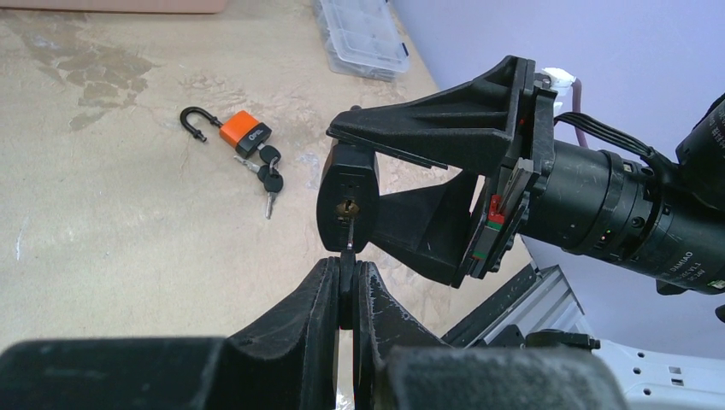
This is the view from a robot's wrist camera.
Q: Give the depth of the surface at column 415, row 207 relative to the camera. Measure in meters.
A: 0.227
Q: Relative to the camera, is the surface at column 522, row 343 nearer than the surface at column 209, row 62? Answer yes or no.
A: no
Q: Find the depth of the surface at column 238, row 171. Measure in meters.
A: 0.415
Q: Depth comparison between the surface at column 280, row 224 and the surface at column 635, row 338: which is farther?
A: surface at column 635, row 338
